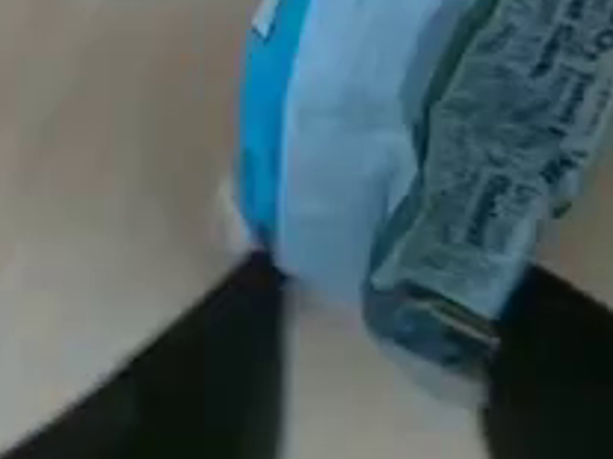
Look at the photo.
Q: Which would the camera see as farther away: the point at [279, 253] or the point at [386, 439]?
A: the point at [386, 439]
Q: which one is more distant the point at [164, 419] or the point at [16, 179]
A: the point at [16, 179]
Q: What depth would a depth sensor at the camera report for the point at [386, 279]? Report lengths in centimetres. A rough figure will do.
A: about 9 cm
